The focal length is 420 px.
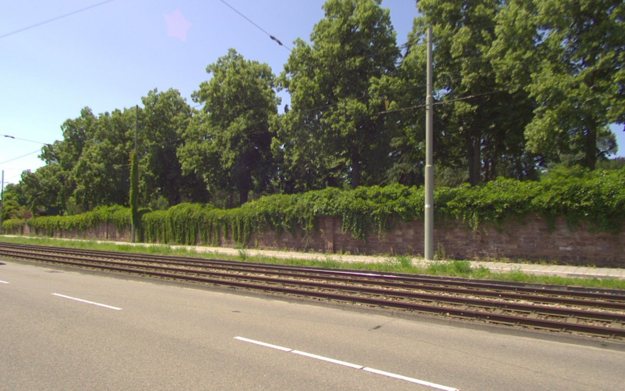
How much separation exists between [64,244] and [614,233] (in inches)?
1251

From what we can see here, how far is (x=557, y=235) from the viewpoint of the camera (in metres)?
16.9

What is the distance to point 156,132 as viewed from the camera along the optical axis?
134ft

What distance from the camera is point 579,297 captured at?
9669mm

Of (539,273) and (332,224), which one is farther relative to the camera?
(332,224)

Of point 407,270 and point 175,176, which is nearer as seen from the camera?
point 407,270

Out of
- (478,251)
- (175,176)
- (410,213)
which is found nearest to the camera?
(478,251)

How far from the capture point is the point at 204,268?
14.3 meters

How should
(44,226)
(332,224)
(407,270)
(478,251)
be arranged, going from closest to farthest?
(407,270) < (478,251) < (332,224) < (44,226)

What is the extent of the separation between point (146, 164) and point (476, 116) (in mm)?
30483

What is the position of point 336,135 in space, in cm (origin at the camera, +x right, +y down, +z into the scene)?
(125, -321, 2370)

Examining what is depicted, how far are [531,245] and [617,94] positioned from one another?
6.33 meters

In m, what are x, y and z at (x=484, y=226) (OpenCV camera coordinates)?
(7.03, 1.26, 18.23)

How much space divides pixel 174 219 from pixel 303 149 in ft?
37.3

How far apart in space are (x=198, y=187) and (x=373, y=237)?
31574 millimetres

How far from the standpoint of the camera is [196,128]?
115ft

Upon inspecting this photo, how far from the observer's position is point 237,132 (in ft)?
106

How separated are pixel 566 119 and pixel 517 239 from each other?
15.8 ft

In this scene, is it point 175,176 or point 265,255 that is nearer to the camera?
point 265,255

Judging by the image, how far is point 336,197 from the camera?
72.7ft

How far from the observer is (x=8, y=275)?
36.4 ft

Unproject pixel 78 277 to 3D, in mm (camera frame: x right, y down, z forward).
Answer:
(-6434, 2187, 11036)

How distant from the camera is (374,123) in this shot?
80.2 feet
